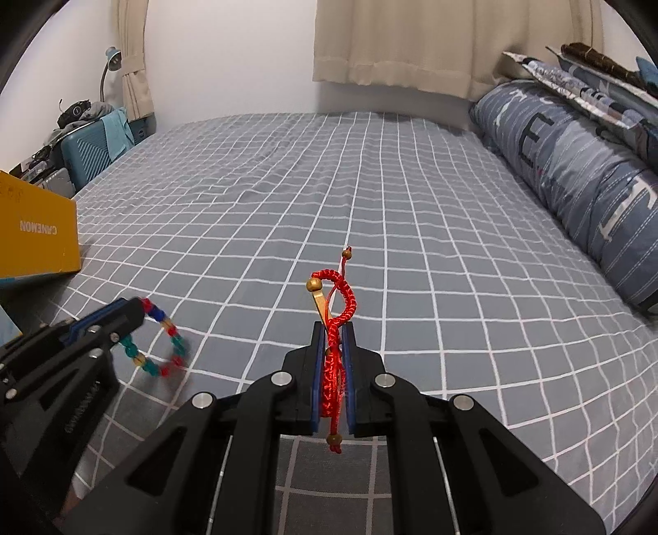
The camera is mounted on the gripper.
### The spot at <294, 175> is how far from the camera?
497 mm

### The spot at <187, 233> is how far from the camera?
328 mm

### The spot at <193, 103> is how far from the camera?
821 mm

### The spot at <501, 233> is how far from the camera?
355 mm

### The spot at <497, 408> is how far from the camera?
142 mm

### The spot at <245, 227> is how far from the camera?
341 mm

